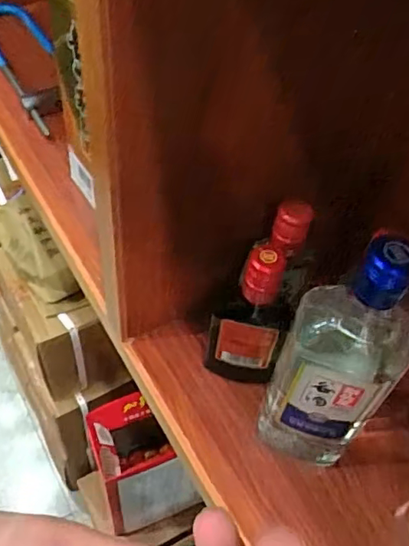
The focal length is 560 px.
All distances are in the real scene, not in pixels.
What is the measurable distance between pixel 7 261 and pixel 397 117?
722 mm

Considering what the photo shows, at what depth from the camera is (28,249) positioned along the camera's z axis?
0.921 meters

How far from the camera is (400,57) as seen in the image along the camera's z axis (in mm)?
388

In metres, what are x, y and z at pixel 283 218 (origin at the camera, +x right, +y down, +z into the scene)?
(0.059, -0.041, 0.435)

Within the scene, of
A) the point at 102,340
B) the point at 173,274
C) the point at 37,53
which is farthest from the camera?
the point at 102,340

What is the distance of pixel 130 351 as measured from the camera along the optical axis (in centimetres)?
52.9

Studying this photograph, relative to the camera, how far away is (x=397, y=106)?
42.9 centimetres

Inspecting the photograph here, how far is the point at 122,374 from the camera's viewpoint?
105.5 centimetres

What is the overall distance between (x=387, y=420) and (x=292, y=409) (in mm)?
138

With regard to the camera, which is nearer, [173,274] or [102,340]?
[173,274]

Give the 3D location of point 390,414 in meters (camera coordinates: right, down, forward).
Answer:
(0.165, 0.127, 0.514)

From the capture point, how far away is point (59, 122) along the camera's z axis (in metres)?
0.731

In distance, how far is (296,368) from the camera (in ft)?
1.254

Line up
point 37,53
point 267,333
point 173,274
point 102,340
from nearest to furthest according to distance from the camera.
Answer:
point 267,333, point 173,274, point 37,53, point 102,340

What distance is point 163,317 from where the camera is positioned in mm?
548

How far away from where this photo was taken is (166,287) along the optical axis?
534mm

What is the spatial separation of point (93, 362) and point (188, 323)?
538 millimetres

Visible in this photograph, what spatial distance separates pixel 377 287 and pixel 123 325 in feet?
0.954

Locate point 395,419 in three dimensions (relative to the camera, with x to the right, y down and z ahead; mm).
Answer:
(169, 130, 510)

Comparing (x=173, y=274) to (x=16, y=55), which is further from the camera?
(x=16, y=55)

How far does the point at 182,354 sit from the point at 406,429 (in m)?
0.208

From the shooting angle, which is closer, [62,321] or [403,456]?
[403,456]
